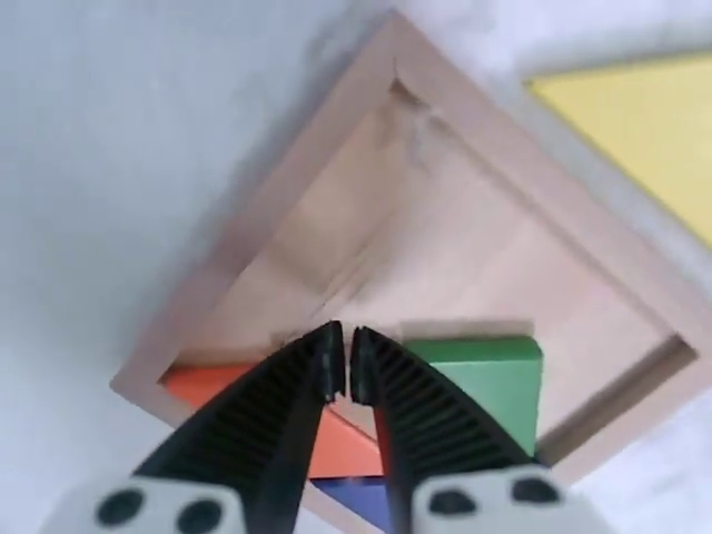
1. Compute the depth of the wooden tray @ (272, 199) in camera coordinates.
Looking through the camera, the wooden tray @ (272, 199) is about 11.3cm away.
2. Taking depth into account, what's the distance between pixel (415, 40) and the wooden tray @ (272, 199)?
The distance of pixel (415, 40) from the wooden tray @ (272, 199) is about 4.5cm.
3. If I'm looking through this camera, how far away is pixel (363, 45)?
In this image, the depth of pixel (363, 45) is roughly 10.6cm.
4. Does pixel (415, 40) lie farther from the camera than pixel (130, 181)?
no
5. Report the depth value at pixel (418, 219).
The scene depth at pixel (418, 219) is 12.0cm.
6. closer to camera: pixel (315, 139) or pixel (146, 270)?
Comparing how far pixel (315, 139) and pixel (146, 270) are from the camera, the nearer is pixel (315, 139).
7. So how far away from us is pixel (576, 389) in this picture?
Relative to the camera, pixel (576, 389) sits at a depth of 14.0cm.
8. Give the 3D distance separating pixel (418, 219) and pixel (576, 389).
The estimated distance from pixel (576, 389) to pixel (418, 219) is 6.8cm.
